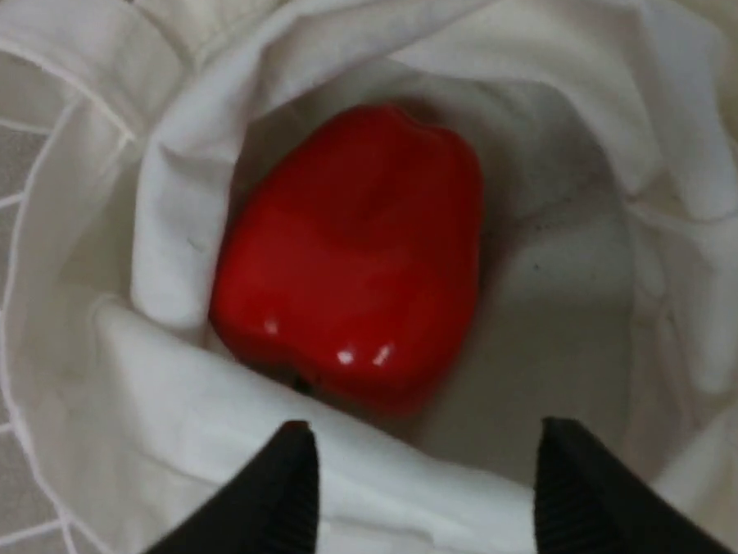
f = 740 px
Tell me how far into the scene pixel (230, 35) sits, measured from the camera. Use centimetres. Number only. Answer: 19.1
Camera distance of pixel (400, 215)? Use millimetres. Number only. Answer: 202
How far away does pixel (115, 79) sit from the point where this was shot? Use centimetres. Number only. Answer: 18.2
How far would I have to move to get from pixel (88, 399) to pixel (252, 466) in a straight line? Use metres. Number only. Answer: 0.111
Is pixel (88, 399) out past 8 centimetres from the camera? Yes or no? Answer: Yes.
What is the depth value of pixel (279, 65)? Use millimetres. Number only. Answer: 186
